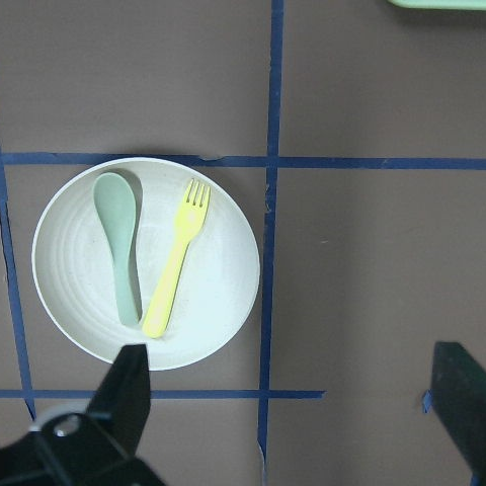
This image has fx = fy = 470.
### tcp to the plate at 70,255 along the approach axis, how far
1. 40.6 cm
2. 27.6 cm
2

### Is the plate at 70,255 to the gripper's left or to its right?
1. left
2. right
1

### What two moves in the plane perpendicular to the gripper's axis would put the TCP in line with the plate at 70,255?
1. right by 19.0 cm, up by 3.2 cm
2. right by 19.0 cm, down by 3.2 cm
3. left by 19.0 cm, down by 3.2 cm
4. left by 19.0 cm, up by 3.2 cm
3

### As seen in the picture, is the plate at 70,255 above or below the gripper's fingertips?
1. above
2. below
1

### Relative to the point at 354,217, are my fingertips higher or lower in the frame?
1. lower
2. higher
1

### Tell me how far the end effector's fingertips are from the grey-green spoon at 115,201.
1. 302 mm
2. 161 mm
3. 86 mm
1

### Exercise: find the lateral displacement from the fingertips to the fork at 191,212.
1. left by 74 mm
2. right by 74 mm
1

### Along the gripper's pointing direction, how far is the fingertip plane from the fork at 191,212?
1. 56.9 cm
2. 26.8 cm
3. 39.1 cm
2

